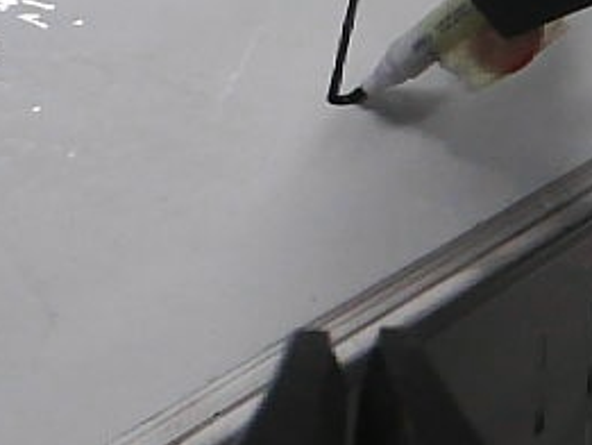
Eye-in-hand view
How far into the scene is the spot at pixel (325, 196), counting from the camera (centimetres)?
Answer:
40.2cm
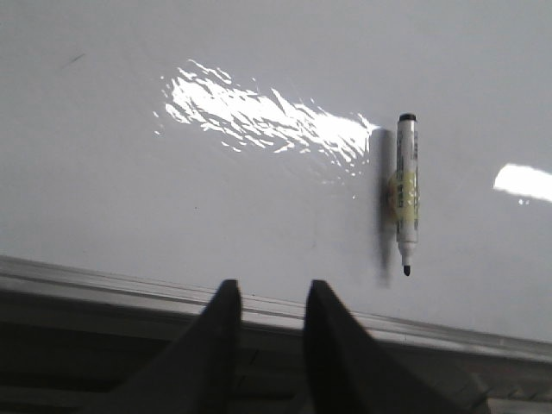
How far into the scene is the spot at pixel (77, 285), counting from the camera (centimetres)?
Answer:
25.7cm
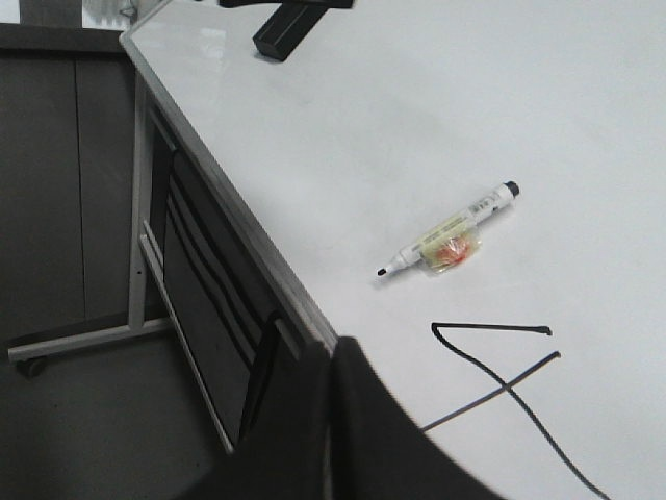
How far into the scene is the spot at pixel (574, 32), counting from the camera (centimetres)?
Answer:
47.6cm
